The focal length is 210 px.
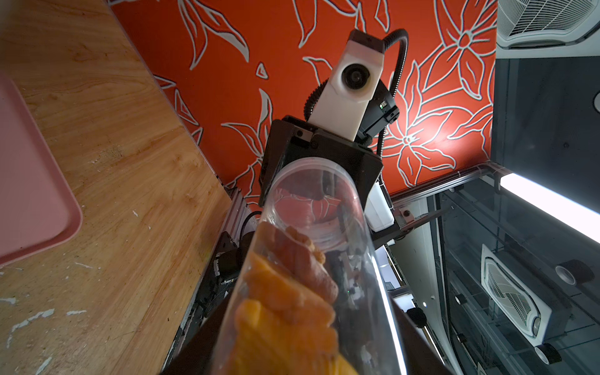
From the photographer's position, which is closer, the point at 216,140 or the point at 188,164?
the point at 188,164

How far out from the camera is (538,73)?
2030 millimetres

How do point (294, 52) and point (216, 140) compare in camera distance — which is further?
point (216, 140)

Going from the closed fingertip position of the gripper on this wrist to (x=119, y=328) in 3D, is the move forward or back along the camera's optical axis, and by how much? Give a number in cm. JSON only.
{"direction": "forward", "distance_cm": 19.0}

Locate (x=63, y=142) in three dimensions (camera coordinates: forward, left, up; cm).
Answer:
(29.6, 34.1, 5.1)

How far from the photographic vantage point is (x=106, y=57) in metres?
0.418

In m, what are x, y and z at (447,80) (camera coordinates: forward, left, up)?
(0.654, -0.450, 0.295)

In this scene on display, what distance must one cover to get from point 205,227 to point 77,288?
0.891ft

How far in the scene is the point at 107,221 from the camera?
12.46 inches

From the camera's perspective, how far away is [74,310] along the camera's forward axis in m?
0.250

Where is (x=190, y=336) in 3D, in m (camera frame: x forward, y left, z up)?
(0.068, 0.037, -0.047)

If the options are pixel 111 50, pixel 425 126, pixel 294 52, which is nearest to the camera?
pixel 111 50

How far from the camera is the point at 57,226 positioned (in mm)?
258

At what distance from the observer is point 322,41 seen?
595 millimetres

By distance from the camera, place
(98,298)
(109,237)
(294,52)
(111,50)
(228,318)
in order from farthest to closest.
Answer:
(294,52)
(111,50)
(109,237)
(98,298)
(228,318)

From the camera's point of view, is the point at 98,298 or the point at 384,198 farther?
the point at 384,198

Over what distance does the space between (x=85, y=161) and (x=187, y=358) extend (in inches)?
15.60

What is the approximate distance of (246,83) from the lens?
0.635 meters

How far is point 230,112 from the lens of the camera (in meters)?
0.670

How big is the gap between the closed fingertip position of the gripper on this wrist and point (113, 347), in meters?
0.339

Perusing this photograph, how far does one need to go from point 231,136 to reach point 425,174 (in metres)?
0.726

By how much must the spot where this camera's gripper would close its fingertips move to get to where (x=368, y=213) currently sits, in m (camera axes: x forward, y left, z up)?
(0.362, -0.142, -0.014)

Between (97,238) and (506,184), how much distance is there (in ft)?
3.360

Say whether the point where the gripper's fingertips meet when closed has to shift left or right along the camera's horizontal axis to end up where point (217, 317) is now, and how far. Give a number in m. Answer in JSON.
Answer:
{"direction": "left", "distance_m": 0.032}

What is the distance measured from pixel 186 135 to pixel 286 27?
393 millimetres

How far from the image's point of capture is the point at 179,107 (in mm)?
655

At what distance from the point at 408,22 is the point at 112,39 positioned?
2.385ft
